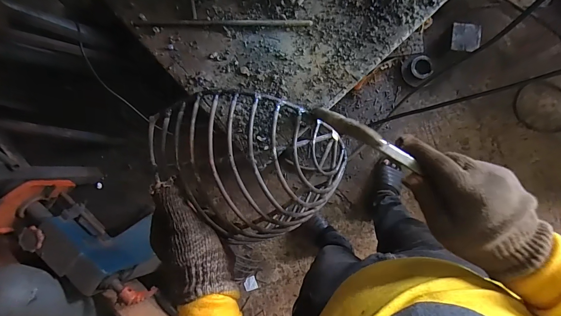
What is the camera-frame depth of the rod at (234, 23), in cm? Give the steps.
Edges: (132, 23), (312, 23)
Actual span across the line of sight ≈ 20.3 cm
Apparent span = 312 - 132 = 180 px
Focal length ≈ 310 px
Distance from the camera = focal length × actual span / apparent span = 310 × 20.3 / 180 = 35.0 cm
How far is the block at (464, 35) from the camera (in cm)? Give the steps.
Edges: (451, 37), (481, 37)
Actual span across the line of sight ≈ 10.8 cm
Apparent span = 481 - 451 = 30 px
Distance from the camera = focal length × actual span / apparent span = 310 × 10.8 / 30 = 111.6 cm
